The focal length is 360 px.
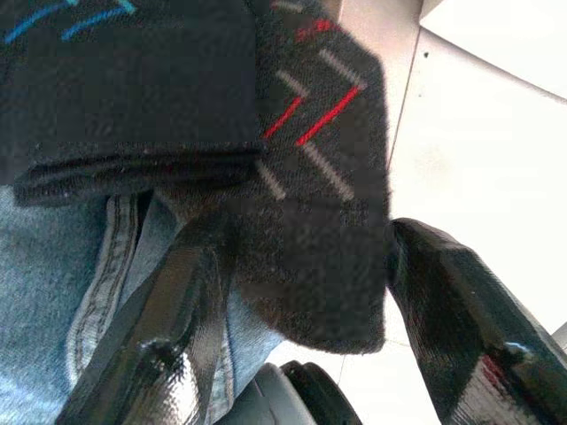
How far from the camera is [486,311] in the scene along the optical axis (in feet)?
0.201

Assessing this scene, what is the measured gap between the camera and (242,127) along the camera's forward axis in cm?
9.9

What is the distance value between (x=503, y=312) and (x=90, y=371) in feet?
0.227

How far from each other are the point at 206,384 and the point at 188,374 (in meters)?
0.013

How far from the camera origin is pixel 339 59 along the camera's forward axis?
0.113 meters

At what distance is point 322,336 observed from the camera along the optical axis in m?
0.089

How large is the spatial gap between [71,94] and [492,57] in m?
0.705

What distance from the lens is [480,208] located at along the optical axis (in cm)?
56.0

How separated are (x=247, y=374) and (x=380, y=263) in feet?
0.286

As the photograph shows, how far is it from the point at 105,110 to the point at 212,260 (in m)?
0.047

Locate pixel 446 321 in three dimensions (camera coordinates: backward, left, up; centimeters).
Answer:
(-6.9, -3.0, -2.1)

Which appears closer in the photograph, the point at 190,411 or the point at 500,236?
the point at 190,411

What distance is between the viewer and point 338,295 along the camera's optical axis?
0.286ft

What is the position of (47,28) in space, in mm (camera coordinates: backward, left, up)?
(-99, 66, 50)

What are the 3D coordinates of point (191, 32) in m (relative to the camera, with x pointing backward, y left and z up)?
(-0.102, 0.027, 0.050)

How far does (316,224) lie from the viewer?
92 millimetres

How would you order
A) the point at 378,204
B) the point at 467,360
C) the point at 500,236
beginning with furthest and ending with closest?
1. the point at 500,236
2. the point at 378,204
3. the point at 467,360

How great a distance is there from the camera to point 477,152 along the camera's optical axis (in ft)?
1.909

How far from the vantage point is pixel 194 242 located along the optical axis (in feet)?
0.268

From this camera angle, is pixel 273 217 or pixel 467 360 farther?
pixel 273 217

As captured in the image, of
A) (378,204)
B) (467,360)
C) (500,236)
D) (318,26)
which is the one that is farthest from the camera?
(500,236)

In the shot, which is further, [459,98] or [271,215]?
[459,98]

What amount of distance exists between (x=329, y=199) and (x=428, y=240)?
1.04 inches
